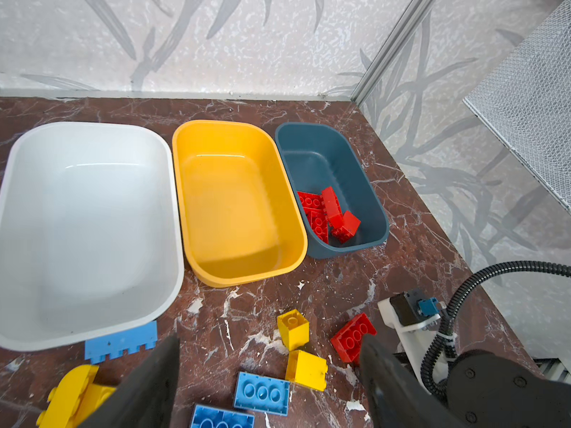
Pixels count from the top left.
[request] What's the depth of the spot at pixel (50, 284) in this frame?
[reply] 0.252 m
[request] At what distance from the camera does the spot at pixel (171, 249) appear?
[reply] 0.282 m
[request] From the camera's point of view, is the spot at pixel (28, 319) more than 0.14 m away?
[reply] yes
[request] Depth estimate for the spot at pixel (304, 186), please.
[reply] 0.474 m
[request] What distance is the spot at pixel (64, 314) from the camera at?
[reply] 0.246 m
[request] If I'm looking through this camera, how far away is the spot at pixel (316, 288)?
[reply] 0.383 m
